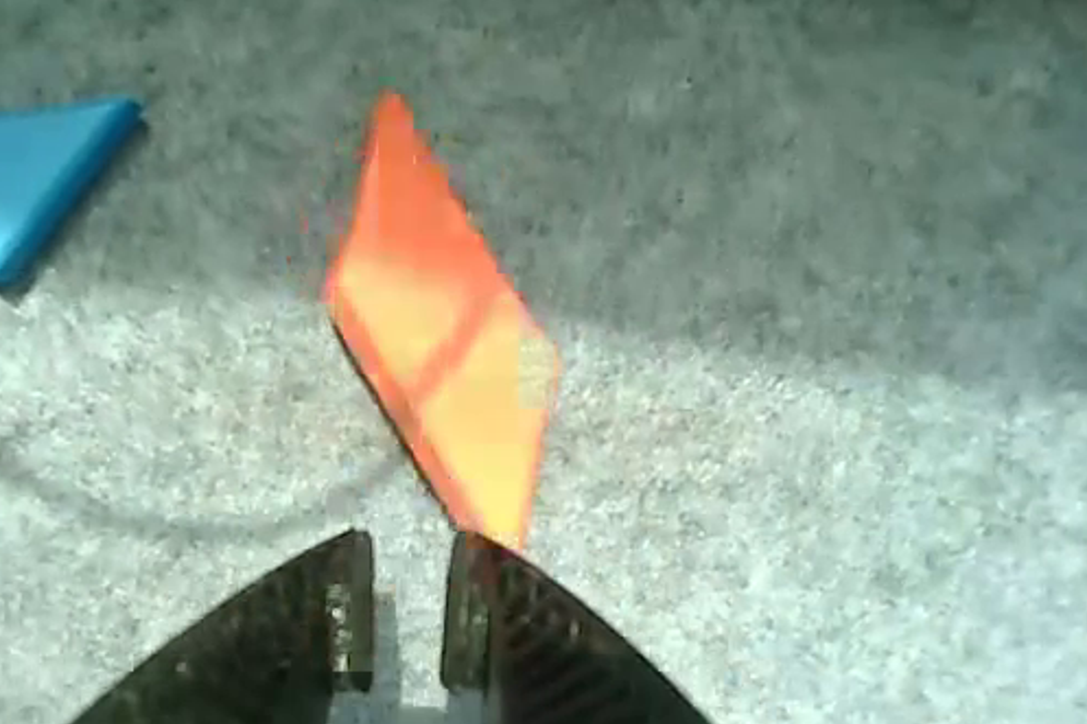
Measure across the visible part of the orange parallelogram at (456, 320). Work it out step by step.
True size ≈ 2.8 cm
Endpoints: (363, 377), (512, 286)
Apparent size = √((512 - 363)² + (377 - 286)²) = 175 px
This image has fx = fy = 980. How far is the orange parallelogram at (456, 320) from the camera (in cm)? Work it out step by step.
Distance = focal length × true size / apparent size = 980 × 2.8 / 175 = 15.7 cm
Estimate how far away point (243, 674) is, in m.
0.099
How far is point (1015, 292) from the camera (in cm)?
16.5
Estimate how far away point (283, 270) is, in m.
0.157
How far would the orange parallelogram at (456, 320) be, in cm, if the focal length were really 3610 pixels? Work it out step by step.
Distance = focal length × true size / apparent size = 3610 × 2.8 / 175 = 57.8 cm
